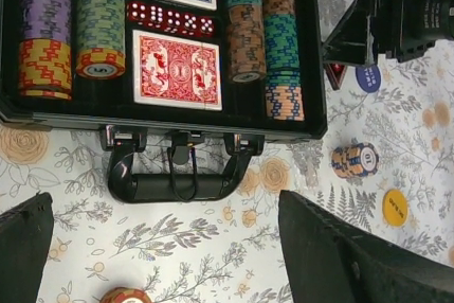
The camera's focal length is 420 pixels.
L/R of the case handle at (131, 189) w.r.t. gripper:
Left
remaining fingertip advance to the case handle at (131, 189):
12 cm
